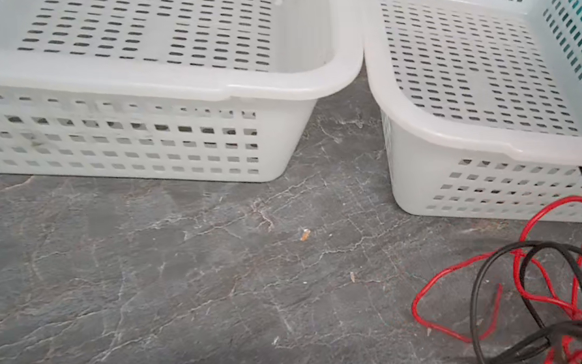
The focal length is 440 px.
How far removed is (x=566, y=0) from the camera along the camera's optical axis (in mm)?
420

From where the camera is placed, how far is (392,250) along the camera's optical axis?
0.27 m

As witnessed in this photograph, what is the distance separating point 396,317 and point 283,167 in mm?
110

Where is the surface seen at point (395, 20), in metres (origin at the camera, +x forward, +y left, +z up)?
(0.431, -0.107, 0.148)

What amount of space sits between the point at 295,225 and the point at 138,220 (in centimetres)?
8.9

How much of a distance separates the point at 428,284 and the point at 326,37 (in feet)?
0.48

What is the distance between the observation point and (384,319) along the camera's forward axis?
23.9 cm

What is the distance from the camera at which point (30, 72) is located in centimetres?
18.2

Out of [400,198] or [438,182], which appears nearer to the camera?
[438,182]

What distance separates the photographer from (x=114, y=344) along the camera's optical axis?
0.23 m

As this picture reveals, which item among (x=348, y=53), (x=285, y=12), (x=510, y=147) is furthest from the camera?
(x=285, y=12)

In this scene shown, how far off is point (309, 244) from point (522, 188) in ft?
0.43

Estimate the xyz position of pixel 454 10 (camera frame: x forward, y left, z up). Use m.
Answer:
(0.457, -0.178, 0.172)

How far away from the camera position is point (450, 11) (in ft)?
1.48

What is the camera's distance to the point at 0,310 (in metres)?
0.24

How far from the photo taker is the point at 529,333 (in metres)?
0.23

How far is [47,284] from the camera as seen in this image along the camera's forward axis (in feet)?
0.82

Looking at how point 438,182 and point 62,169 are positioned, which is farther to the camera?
point 62,169

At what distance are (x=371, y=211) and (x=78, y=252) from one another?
0.17 m

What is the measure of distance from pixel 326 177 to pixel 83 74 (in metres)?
0.16

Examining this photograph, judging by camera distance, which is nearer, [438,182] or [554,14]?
[438,182]

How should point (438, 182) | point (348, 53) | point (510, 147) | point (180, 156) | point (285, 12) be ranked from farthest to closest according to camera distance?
point (285, 12), point (180, 156), point (438, 182), point (348, 53), point (510, 147)

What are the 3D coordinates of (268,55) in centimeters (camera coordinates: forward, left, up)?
(37.6, 1.3, 9.5)
